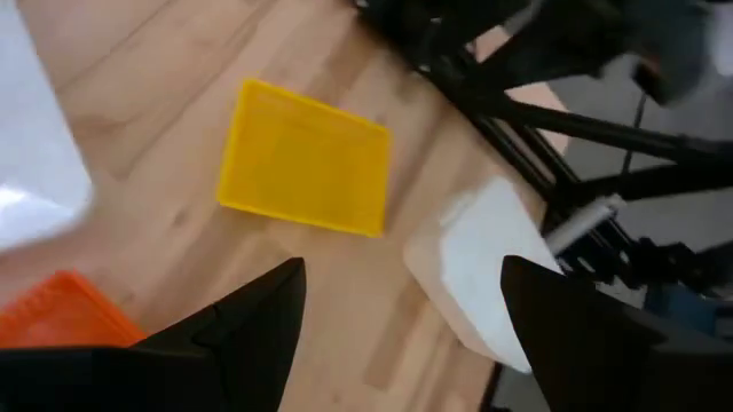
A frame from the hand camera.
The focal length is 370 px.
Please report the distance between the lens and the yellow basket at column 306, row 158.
397 mm
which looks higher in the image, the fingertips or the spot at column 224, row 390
The fingertips
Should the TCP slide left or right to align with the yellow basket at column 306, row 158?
Left
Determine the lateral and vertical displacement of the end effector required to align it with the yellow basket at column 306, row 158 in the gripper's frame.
79 mm to the left, then 28 mm down
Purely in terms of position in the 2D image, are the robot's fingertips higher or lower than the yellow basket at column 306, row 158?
Lower
